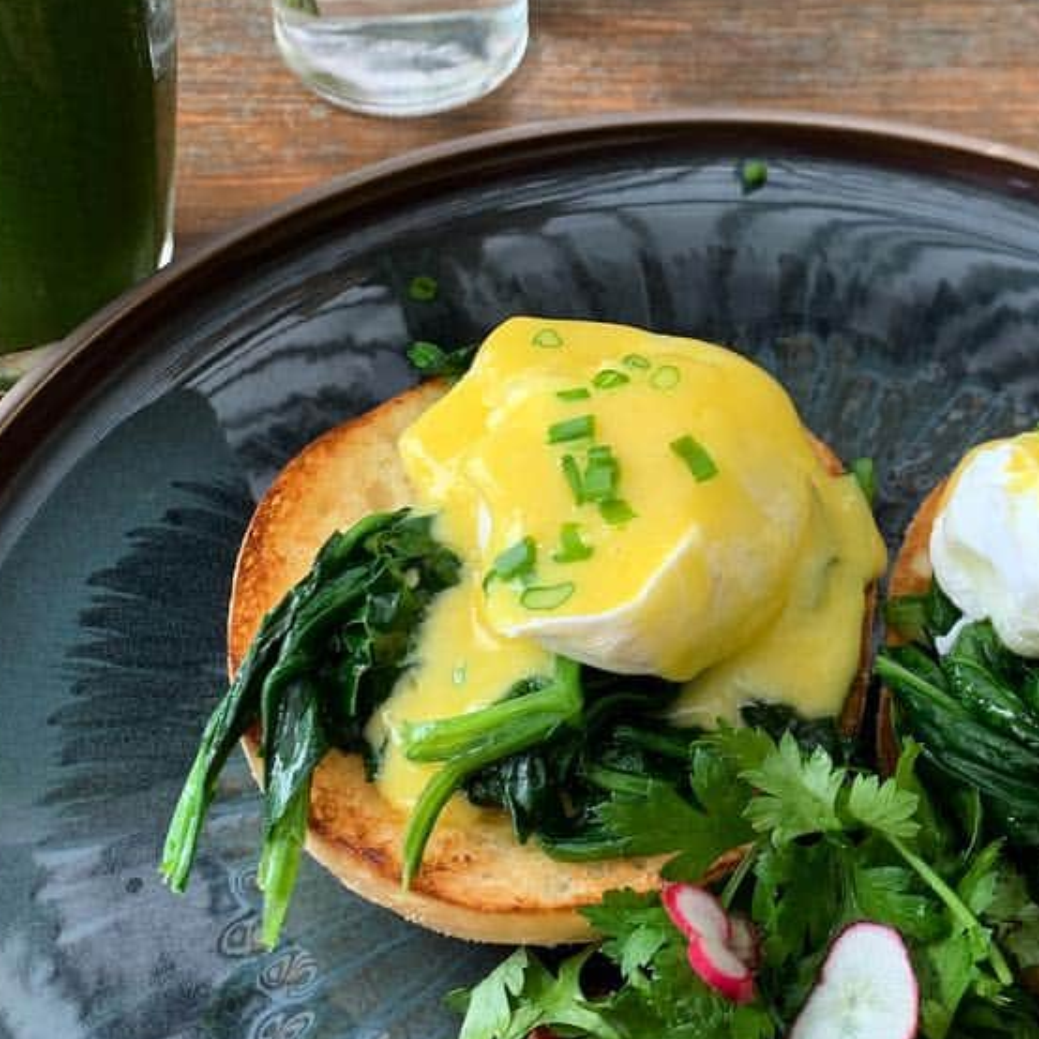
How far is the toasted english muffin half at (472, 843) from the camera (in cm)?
30.2
